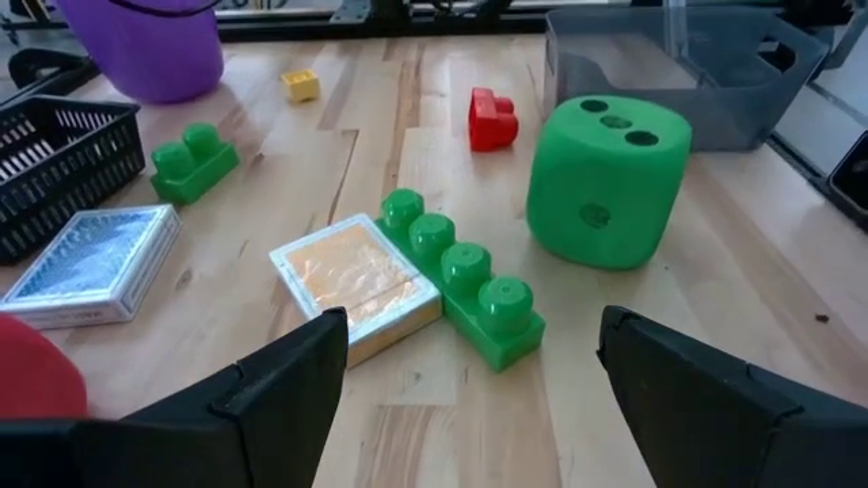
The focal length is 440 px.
Input: how far from the long green brick at (x=492, y=316) are the gripper tips right now
Measure in mm.
Output: 103
Input: If the end effector wanted to touch the yellow brick at (x=300, y=80), how should it shift along each of its own axes? Measure in mm. Positive means right and up and forward.
Output: [-156, +64, +396]
Input: What is the lateral distance, with direction, from the gripper tips to the blue-backed card pack at (x=83, y=285)? Measure in mm. Count right as positive.
Output: -214
Input: Give me the range from the camera to the blue-backed card pack at (x=83, y=285). Measure in mm.
Output: 249
